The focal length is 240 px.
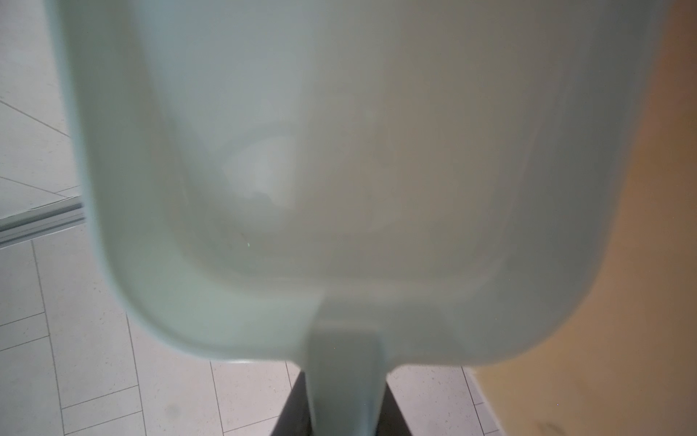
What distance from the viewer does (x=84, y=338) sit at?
1.338 ft

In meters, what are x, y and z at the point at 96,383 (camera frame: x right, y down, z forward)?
(-0.395, 0.231, 0.398)

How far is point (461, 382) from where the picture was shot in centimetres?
36.0

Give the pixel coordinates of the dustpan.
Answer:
(339,151)

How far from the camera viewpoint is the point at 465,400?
35.7 cm

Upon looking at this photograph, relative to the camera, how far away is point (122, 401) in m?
0.39

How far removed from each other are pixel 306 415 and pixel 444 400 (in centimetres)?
38.3

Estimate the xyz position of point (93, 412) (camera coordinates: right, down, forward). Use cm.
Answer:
(-39.4, 27.3, 39.2)

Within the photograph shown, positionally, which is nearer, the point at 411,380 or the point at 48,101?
the point at 48,101

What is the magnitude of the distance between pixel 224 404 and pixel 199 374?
0.193ft

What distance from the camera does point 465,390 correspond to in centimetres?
35.8

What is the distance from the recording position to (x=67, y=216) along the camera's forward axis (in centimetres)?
42.0

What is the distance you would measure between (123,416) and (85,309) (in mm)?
179

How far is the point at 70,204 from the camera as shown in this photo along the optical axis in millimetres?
411

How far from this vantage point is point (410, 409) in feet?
1.18

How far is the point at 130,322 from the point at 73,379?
12.7 centimetres

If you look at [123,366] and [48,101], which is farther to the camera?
[123,366]
